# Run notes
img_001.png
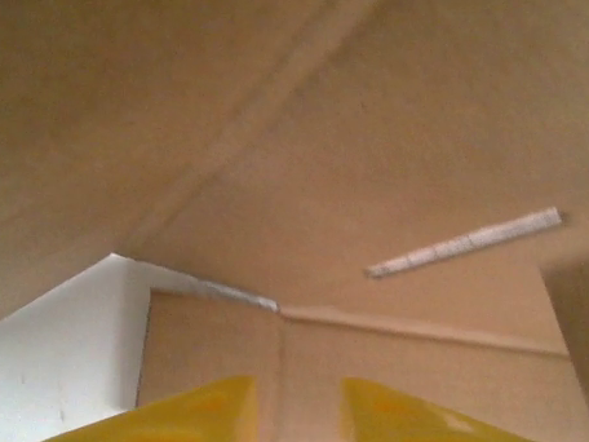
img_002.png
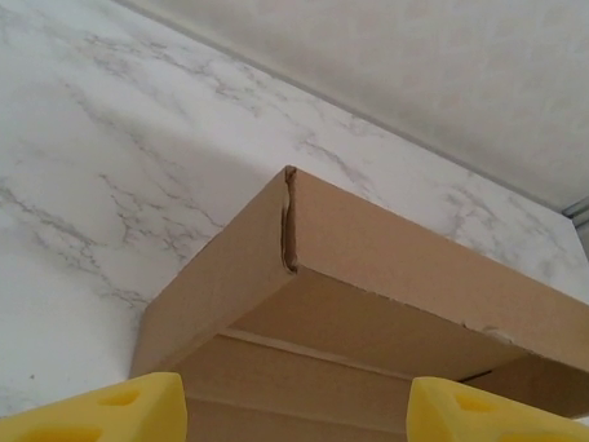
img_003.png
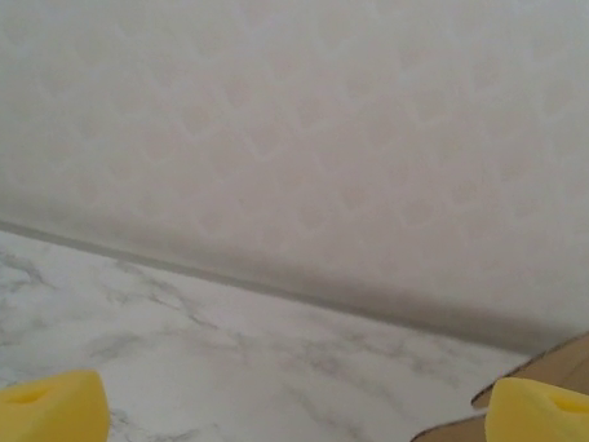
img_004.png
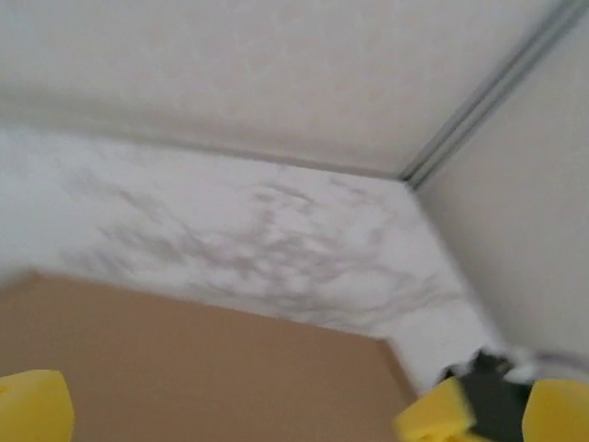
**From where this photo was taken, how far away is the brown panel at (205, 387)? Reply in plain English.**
It's 253 millimetres away.

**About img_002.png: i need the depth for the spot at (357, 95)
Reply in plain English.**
The camera is 594 millimetres from the spot at (357, 95).

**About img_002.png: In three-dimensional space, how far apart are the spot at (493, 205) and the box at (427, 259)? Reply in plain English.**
About 472 millimetres, straight-line.

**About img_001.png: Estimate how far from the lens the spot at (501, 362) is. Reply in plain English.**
Its depth is about 214 millimetres.

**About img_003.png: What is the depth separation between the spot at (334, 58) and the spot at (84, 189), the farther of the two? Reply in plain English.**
It's 90 millimetres farther away.

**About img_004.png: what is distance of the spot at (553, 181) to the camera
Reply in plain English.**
Roughly 707 millimetres from the viewpoint.

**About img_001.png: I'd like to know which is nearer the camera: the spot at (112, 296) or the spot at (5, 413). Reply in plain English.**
The closer one is the spot at (5, 413).

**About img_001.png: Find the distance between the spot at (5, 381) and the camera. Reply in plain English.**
The camera is 130 millimetres from the spot at (5, 381).

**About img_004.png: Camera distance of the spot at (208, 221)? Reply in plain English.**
Roughly 569 millimetres.

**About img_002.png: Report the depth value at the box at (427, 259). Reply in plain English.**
The box at (427, 259) sits about 237 millimetres away.

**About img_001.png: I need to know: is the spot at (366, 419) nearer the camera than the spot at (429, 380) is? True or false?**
True.

